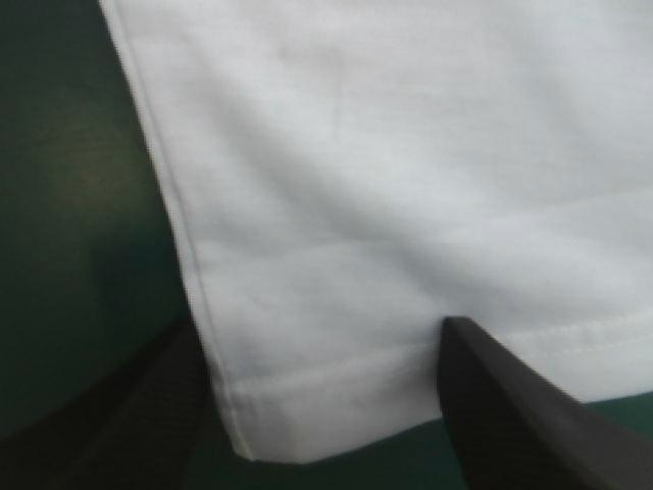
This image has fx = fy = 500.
How far does the T-shirt at (409, 154) sit from the gripper fingertips? Use cm. Round it.
Answer:
Measured from the fingertips, the T-shirt at (409, 154) is 5 cm away.
